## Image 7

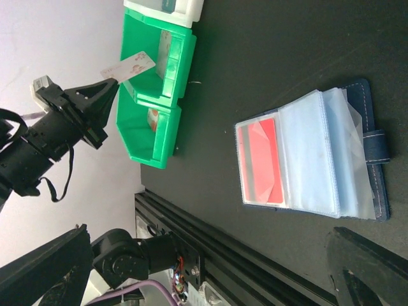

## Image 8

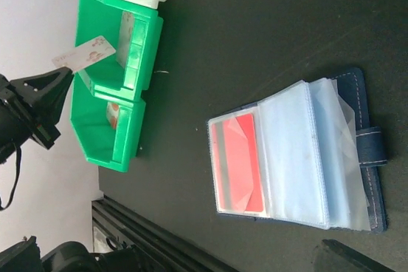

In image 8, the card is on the left.
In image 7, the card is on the left.
